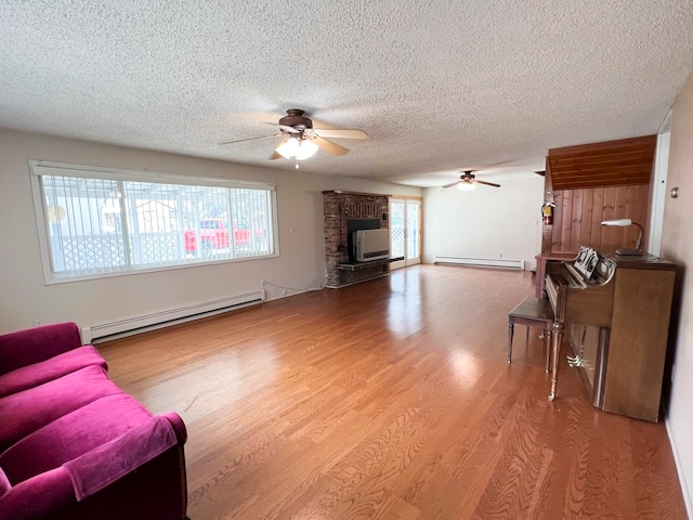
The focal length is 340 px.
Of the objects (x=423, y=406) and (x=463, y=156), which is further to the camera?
(x=463, y=156)

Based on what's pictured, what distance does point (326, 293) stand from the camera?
6.14 meters

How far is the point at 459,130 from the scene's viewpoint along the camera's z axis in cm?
336

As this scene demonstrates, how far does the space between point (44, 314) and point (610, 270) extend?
5.03 metres

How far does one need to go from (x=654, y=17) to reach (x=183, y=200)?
181 inches

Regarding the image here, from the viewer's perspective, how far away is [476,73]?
2.05 metres

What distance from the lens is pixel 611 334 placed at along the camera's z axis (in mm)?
2193

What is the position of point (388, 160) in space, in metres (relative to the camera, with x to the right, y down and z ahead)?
(0.63, -1.49, 5.04)

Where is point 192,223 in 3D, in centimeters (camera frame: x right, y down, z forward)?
(-210, -49, 457)

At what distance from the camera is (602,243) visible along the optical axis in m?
4.48

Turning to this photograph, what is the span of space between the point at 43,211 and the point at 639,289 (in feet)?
16.6

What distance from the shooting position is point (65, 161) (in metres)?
3.44

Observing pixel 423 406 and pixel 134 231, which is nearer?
pixel 423 406

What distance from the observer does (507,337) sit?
3693 mm

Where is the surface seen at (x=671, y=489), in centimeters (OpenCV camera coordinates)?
(156, 110, 161)

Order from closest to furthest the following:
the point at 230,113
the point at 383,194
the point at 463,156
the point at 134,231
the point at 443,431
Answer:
1. the point at 443,431
2. the point at 230,113
3. the point at 134,231
4. the point at 463,156
5. the point at 383,194

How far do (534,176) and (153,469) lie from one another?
8.20 meters

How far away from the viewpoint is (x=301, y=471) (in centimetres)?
179

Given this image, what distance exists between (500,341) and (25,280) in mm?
4828

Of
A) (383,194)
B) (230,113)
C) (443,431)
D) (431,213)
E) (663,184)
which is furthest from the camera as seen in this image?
(431,213)

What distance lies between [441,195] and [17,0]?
8.84 meters

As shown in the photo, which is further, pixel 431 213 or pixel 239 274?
pixel 431 213

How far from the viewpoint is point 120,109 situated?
2598mm
